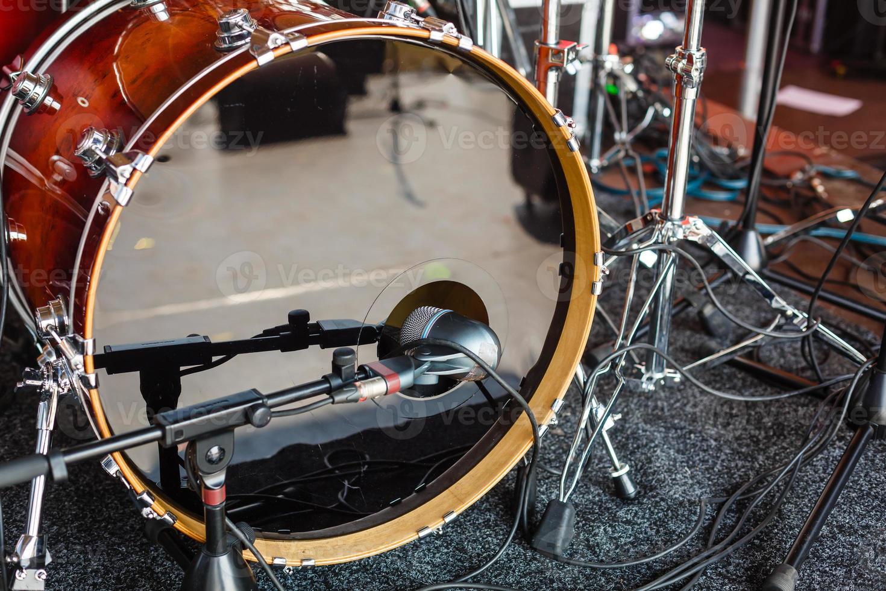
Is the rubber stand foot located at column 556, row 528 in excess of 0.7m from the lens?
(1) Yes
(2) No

(1) Yes

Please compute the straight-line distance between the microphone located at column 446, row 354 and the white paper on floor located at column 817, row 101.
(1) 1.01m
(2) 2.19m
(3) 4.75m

(2) 2.19m

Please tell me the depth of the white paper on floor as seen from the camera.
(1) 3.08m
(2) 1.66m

(1) 3.08m

